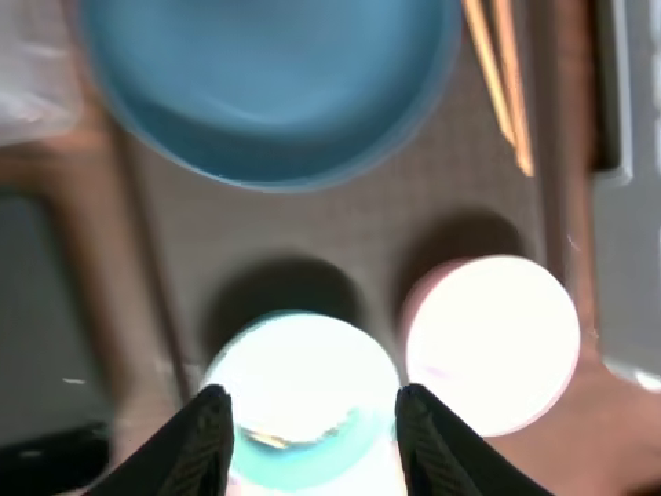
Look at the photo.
Distance of the light blue bowl at pixel (300,379) from the lens? In cm, please.
30.5 cm.

Checking: how far is the spot at pixel (400,36) from my camera right now? In cm, please.
27.8 cm.

